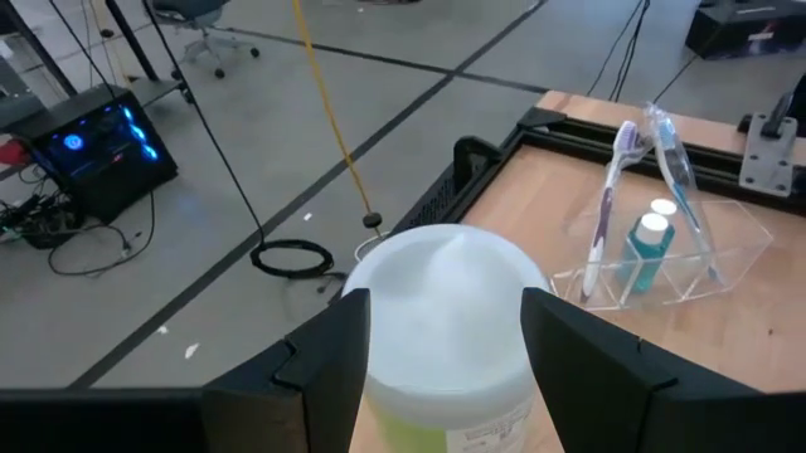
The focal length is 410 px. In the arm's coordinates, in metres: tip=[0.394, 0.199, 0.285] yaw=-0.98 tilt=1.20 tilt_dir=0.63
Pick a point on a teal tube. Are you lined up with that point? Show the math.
Teal tube: pixel (646, 242)
Spot straight below the gripper: below the picture
Error right in the picture ≈ 0.196 m
Error up in the picture ≈ 0.208 m
Picture right, in the arm's axes = (cos(yaw), sin(yaw)) = (cos(-0.98), sin(-0.98)) = (0.557, -0.830)
Picture up, in the arm's axes = (-sin(yaw), cos(yaw)) = (0.830, 0.557)
Move = error right × picture right + error up × picture up = 0.196 × (0.557, -0.830) + 0.208 × (0.830, 0.557) = (0.282, -0.047) m
Goal = tip + move = (0.394, 0.199) + (0.282, -0.047) = (0.676, 0.152) m
Distance to move = √(0.282² + (-0.047)²) = 0.286 m
Lined up (within 0.02 m)? 0.286 ≥ 0.02, so no
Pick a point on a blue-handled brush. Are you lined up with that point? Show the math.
Blue-handled brush: pixel (610, 201)
Spot straight below the gripper: below the picture
Error right in the picture ≈ 0.173 m
Error up in the picture ≈ 0.247 m
Picture right, in the arm's axes = (cos(yaw), sin(yaw)) = (cos(-0.98), sin(-0.98)) = (0.557, -0.830)
Picture up, in the arm's axes = (-sin(yaw), cos(yaw)) = (0.830, 0.557)
Move = error right × picture right + error up × picture up = 0.173 × (0.557, -0.830) + 0.247 × (0.830, 0.557) = (0.301, -0.006) m
Goal = tip + move = (0.394, 0.199) + (0.301, -0.006) = (0.695, 0.193) m
Distance to move = √(0.301² + (-0.006)²) = 0.301 m
Lined up (within 0.02 m)? 0.301 ≥ 0.02, so no
